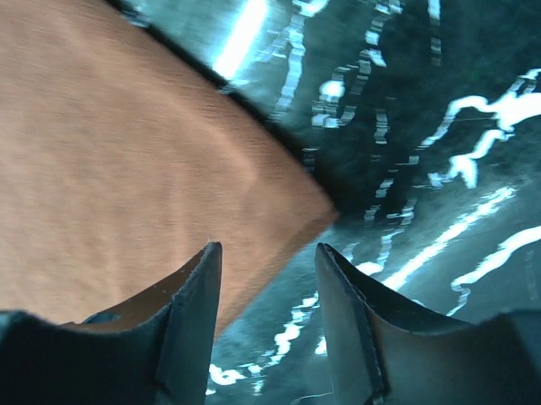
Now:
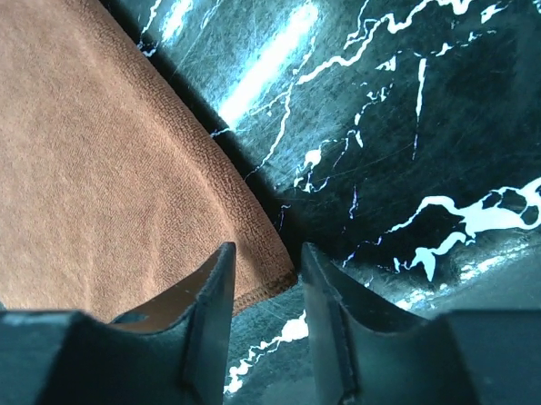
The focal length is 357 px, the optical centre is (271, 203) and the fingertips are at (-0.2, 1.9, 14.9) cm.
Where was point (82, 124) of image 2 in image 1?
[79, 116]
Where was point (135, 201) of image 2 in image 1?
[148, 182]
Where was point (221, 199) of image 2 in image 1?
[244, 152]
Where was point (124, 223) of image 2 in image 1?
[141, 210]
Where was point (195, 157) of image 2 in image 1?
[207, 116]
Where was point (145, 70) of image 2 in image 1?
[138, 40]
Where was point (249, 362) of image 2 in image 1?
[299, 323]
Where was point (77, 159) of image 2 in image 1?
[79, 155]
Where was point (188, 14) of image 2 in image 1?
out of view
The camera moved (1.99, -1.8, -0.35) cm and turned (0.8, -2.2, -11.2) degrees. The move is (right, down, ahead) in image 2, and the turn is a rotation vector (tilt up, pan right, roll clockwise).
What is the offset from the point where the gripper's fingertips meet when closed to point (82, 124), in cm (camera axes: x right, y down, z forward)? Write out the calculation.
In image 1: (79, 116)
Lens distortion: small
Corrected for the turn = (79, 116) rotated by (-0.8, 2.2, 11.2) degrees = (116, 89)
Shift in y = 89 - 124 = -35 px
Pixels from centre = 89 - 203 = -114 px
Depth = (focal length * move down - pixels from centre * move ahead) / shift = (357 * (-1.8) - (-114) * (-0.35)) / (-35) = (-642.6 - 39.9) / (-35) = -682.5 / (-35) = 19.5 cm
Right of the camera ≈ -10.5 cm
Down from the camera ≈ -4.4 cm
Offset = (right, down, depth) - fingertips = (-10.5, -4.4, 19.5) - (-0.2, 1.9, 14.9) = (-10.3, -6.3, 4.6) cm
Between the fingers? no
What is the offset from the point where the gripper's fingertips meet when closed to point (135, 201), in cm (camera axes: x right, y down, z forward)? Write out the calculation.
In image 1: (148, 182)
Lens distortion: small
Corrected for the turn = (148, 182) rotated by (-0.8, 2.2, 11.2) degrees = (169, 165)
Shift in y = 165 - 201 = -36 px
Pixels from centre = 165 - 203 = -38 px
Depth = (focal length * move down - pixels from centre * move ahead) / shift = (357 * (-1.8) - (-38) * (-0.35)) / (-36) = (-642.6 - 13.3) / (-36) = -655.9 / (-36) = 18.2 cm
Right of the camera = (x - centre x) * depth / focal length = (135 - 271) * 18.2 / 357 = -6.9 cm
Down from the camera = (y - centre y) * depth / focal length = (201 - 203) * 18.2 / 357 = -0.1 cm
Offset = (right, down, depth) - fingertips = (-6.9, -0.1, 18.2) - (-0.2, 1.9, 14.9) = (-6.7, -2.0, 3.3) cm
Between the fingers? no
